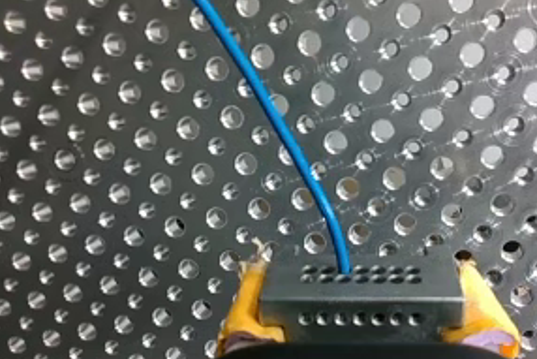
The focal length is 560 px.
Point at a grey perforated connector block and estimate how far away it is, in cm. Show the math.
Pixel: (389, 303)
Edge pixels: (261, 297), (462, 297)
Size in the image = 462 − 261 = 201 px
Physical size ≈ 4.0 cm
Distance from the camera = focal length × physical size / size in the image = 560 × 4.0 / 201 = 11.1 cm
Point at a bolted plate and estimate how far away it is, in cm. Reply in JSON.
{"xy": [511, 98], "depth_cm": 21.8}
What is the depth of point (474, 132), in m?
0.223
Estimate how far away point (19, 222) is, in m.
0.262
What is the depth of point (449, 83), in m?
0.221
